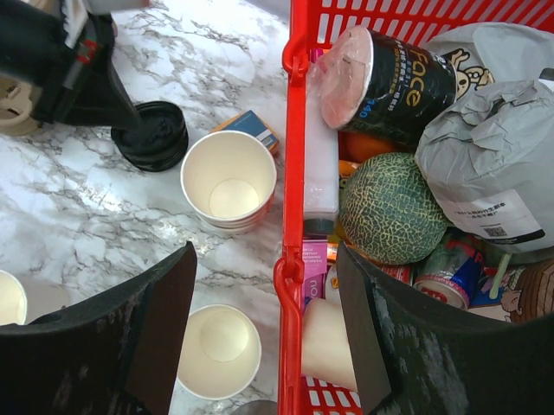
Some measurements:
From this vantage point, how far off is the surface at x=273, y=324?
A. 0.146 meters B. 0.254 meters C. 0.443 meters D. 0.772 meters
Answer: C
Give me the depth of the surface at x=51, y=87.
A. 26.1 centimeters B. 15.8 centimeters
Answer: A
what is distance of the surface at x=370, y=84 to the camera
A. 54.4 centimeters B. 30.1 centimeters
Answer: B
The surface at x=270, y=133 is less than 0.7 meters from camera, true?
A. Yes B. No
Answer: A
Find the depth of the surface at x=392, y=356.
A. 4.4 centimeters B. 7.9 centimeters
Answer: B
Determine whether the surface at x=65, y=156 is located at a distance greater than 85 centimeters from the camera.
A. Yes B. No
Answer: B
